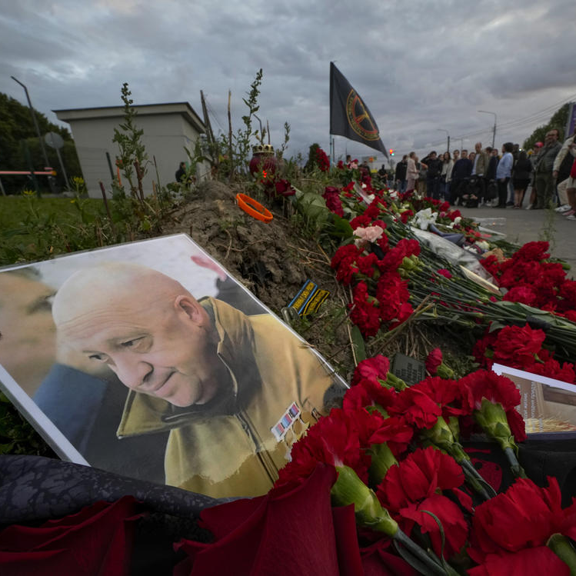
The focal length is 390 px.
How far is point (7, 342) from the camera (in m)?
0.256
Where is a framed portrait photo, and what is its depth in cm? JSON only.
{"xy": [143, 364], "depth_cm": 28.9}
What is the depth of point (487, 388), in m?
0.265
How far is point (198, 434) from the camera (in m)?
0.280
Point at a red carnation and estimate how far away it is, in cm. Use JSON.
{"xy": [427, 497], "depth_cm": 20.9}
